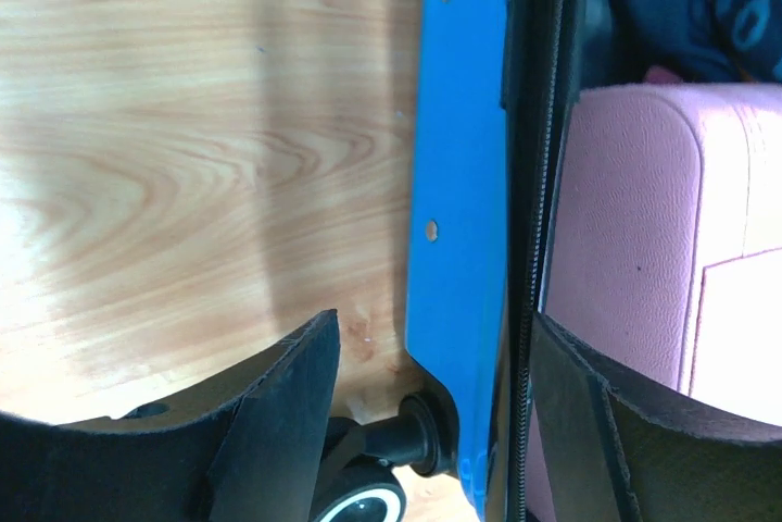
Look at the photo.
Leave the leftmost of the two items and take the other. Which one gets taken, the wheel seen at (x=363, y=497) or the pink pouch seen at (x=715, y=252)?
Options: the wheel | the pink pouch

the pink pouch

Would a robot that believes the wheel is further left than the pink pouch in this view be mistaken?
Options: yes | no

no

